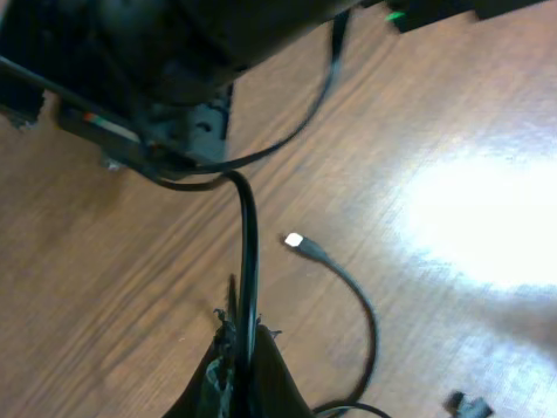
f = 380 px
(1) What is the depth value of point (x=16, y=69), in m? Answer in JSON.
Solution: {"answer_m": 0.127}
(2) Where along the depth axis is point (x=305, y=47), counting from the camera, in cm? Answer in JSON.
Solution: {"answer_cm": 29.1}
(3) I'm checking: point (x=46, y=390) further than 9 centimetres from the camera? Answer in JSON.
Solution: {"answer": true}
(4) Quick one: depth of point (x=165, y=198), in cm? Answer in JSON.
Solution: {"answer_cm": 24.7}
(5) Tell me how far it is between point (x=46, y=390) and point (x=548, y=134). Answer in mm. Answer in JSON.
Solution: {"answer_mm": 401}
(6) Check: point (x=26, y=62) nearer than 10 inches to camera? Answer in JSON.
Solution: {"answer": true}
